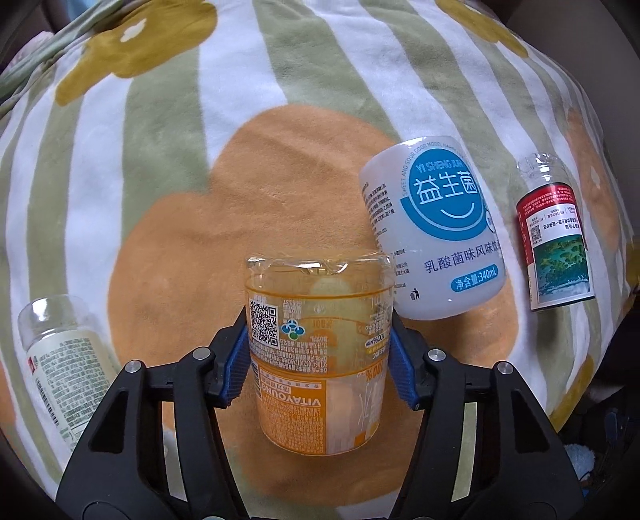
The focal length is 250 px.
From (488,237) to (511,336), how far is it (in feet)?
0.387

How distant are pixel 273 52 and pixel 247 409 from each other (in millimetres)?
274

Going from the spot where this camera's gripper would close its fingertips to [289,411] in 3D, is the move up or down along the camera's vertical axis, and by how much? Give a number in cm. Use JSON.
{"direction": "down", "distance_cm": 2.2}

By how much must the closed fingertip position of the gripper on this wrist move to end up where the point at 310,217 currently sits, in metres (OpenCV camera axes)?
(-0.006, -0.051, 0.012)

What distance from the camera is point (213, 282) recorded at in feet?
0.412

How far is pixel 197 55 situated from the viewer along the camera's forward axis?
158 mm

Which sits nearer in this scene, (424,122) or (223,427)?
(223,427)

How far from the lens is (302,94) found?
0.538ft

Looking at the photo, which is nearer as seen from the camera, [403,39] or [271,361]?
[271,361]

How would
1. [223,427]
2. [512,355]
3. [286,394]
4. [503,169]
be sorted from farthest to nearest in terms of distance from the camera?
[503,169] > [512,355] > [223,427] > [286,394]

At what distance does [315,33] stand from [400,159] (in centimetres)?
20.4

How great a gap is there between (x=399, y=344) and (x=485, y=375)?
0.119 ft

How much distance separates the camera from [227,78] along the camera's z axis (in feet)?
0.517

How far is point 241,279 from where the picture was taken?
129mm

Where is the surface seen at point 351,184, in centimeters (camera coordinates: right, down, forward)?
(1.9, -3.7, 14.9)

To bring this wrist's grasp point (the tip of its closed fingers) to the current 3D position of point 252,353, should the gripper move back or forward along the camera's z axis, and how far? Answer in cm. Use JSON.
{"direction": "back", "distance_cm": 4.8}

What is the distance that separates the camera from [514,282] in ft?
0.485

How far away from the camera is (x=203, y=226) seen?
13.2cm

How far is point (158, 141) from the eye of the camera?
0.455 ft

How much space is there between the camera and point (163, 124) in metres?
0.142

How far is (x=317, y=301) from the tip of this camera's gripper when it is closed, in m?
0.062

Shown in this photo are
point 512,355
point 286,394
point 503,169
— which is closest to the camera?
point 286,394

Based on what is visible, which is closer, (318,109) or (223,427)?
(223,427)

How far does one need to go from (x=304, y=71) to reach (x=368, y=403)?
22.7 cm

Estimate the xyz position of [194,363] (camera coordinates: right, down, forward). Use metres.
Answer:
(-0.042, 0.039, 0.067)

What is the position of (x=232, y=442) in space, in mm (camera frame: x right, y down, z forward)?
(-52, 117, 104)

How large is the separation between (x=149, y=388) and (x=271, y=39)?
27.3 cm
